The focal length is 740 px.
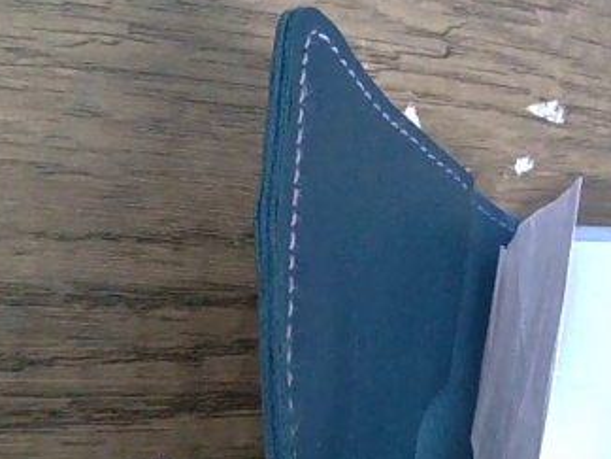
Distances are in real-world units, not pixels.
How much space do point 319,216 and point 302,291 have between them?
11mm

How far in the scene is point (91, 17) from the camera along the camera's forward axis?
0.129 meters

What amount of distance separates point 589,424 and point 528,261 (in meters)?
0.030

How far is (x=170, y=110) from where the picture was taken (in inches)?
5.15

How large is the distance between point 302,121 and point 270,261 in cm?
2.0

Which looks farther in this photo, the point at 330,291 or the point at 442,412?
the point at 442,412

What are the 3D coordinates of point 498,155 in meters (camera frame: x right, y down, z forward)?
(0.041, -0.015, 0.161)

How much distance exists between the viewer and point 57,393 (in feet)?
0.365

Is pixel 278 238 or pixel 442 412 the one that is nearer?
pixel 278 238

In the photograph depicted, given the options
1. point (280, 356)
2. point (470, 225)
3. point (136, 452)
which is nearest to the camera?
point (280, 356)

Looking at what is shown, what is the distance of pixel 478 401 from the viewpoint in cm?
12.9

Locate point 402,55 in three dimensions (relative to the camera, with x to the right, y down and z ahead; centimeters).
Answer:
(2.0, -3.5, 15.6)

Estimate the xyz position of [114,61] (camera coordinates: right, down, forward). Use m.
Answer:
(-0.032, -0.028, 0.128)

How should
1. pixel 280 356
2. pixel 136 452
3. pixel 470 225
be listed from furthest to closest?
pixel 470 225 > pixel 136 452 > pixel 280 356

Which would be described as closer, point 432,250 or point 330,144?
point 330,144

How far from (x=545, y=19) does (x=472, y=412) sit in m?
0.097

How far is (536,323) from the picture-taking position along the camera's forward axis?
12.4 centimetres

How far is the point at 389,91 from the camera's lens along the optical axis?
152 millimetres

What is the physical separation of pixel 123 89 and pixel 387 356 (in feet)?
0.206

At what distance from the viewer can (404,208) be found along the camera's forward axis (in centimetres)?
12.1

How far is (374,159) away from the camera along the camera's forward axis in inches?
4.56

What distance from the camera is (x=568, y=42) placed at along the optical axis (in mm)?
178

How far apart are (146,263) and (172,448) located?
31mm
